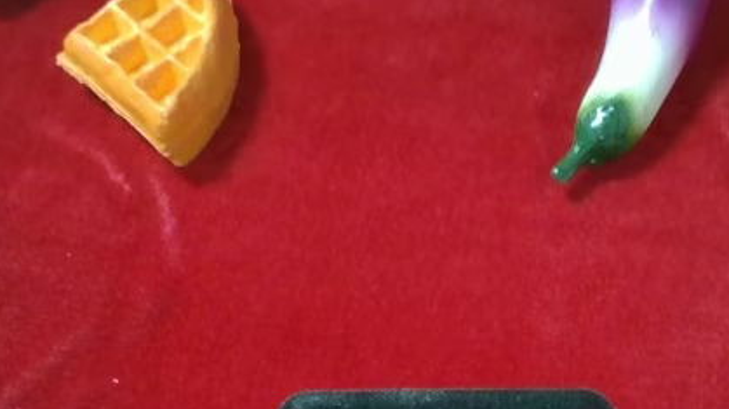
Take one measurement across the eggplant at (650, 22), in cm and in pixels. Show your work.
True size ≈ 4.0 cm
Endpoints: (609, 12), (699, 34)
Apparent size = √((699 − 609)² + (34 − 12)²) = 93 px
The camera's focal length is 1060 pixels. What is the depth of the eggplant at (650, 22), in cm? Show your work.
Depth = focal length × true size / apparent size = 1060 × 4.0 / 93 = 45.6 cm
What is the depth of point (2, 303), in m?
0.455
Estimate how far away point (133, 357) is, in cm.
43.8
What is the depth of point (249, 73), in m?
0.506
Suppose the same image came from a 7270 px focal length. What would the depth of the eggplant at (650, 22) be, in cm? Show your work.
Depth = focal length × true size / apparent size = 7270 × 4.0 / 93 = 312.7 cm
